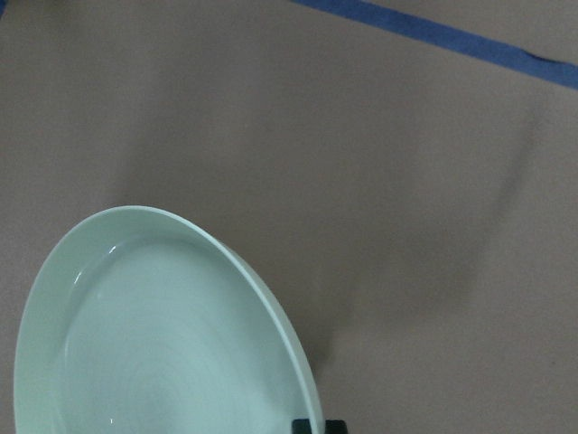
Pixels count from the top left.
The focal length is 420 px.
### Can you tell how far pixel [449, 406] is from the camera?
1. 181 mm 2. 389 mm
1. 181 mm

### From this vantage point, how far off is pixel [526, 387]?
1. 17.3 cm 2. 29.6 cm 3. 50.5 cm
1. 17.3 cm

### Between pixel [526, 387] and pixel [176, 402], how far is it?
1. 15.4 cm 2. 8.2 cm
1. 15.4 cm

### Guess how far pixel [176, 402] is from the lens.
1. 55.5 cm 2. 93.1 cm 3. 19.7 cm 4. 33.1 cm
3. 19.7 cm

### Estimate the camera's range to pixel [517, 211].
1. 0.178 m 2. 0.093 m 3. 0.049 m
1. 0.178 m

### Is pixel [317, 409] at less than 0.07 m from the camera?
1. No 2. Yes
1. No

